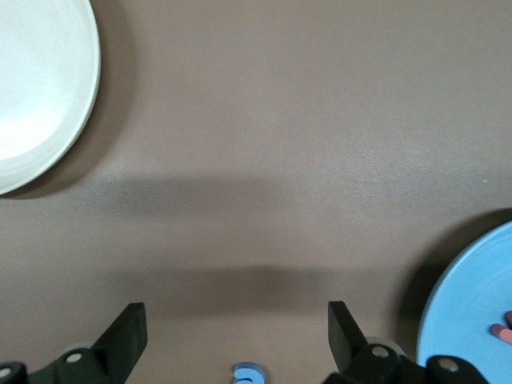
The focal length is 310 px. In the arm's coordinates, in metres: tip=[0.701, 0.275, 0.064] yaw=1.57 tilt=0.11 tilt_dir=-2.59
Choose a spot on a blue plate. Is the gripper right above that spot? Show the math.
Blue plate: at (470, 299)
Where the gripper would land: (247, 271)
Offset right in the image ≈ 0.157 m
Offset up in the image ≈ -0.018 m
Image right, in the arm's axes = (cos(yaw), sin(yaw)) = (cos(1.57), sin(1.57)) = (0.001, 1.000)
Image up, in the arm's axes = (-sin(yaw), cos(yaw)) = (-1.000, 0.001)
Move = offset right × image right + offset up × image up = 0.157 × (0.001, 1.000) + (-0.018) × (-1.000, 0.001) = (0.018, 0.157) m
New position = tip + move = (0.701, 0.275) + (0.018, 0.157) = (0.719, 0.432) m
Length of the move = √(0.018² + 0.157²) = 0.158 m
Lined up (within 0.02 m)? 0.158 ≥ 0.02, so no
